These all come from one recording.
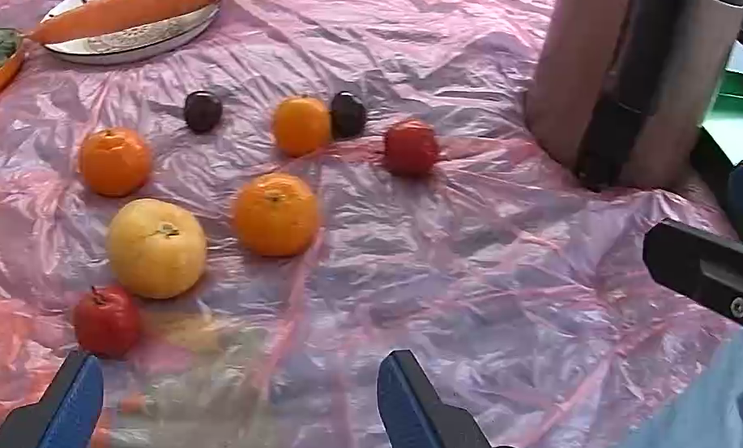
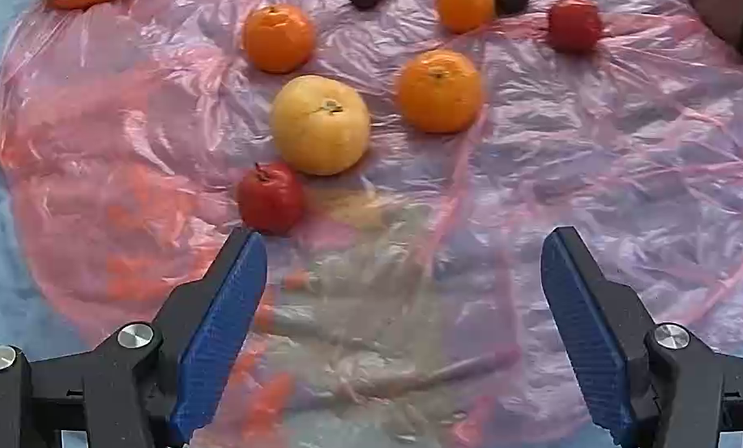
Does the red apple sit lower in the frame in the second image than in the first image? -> no
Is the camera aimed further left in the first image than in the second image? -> no
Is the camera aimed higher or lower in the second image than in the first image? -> lower
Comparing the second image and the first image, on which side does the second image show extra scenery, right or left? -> left
